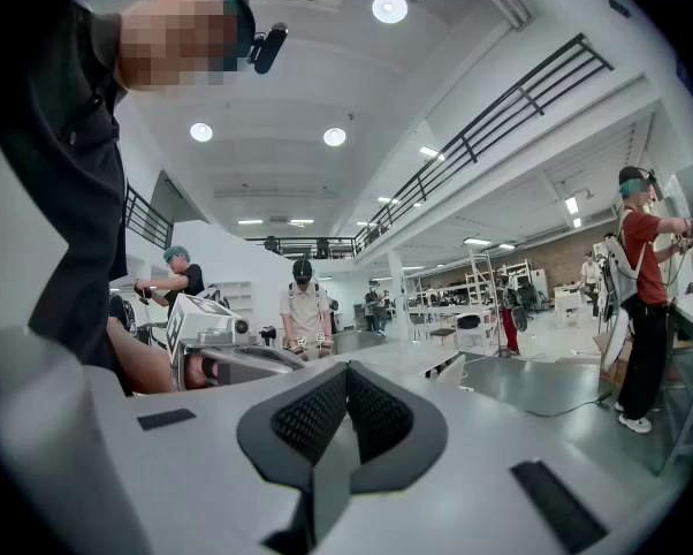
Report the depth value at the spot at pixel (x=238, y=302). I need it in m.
3.85
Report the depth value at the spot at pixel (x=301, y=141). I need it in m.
4.38
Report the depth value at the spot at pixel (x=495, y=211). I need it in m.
2.88
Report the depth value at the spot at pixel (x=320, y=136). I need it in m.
4.27
